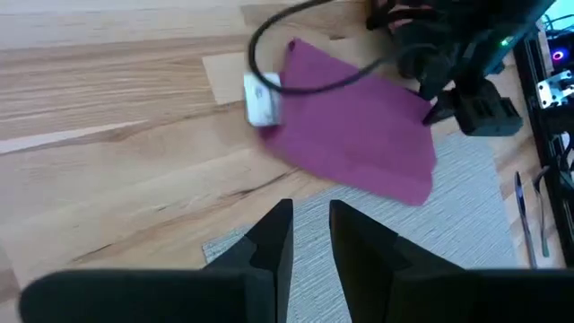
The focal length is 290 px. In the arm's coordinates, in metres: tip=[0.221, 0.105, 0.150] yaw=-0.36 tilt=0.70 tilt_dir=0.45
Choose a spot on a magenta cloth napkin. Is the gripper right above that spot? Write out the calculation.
Magenta cloth napkin: at (352, 135)
Where the gripper would land: (208, 209)
Offset right in the image: about 0.158 m
Offset up in the image: about 0.083 m
Image right, in the arm's axes = (cos(yaw), sin(yaw)) = (cos(-0.36), sin(-0.36)) = (0.936, -0.352)
Image up, in the arm's axes = (-sin(yaw), cos(yaw)) = (0.352, 0.936)
Move = offset right * image right + offset up * image up = 0.158 * (0.936, -0.352) + 0.083 * (0.352, 0.936) = (0.177, 0.022) m
Goal = tip + move = (0.221, 0.105) + (0.177, 0.022) = (0.398, 0.127) m
Distance to move = sqrt(0.177^2 + 0.022^2) = 0.178 m
Lined up (within 0.02 m)? 0.178 >= 0.02, so no
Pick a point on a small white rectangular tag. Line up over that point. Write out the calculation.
Small white rectangular tag: at (262, 99)
Where the gripper would land: (208, 209)
Offset right in the image: about 0.046 m
Offset up in the image: about 0.105 m
Image right, in the arm's axes = (cos(yaw), sin(yaw)) = (cos(-0.36), sin(-0.36)) = (0.936, -0.352)
Image up, in the arm's axes = (-sin(yaw), cos(yaw)) = (0.352, 0.936)
Move = offset right * image right + offset up * image up = 0.046 * (0.936, -0.352) + 0.105 * (0.352, 0.936) = (0.080, 0.082) m
Goal = tip + move = (0.221, 0.105) + (0.080, 0.082) = (0.301, 0.187) m
Distance to move = sqrt(0.080^2 + 0.082^2) = 0.115 m
Lined up already (within 0.02 m)? 0.115 >= 0.02, so no
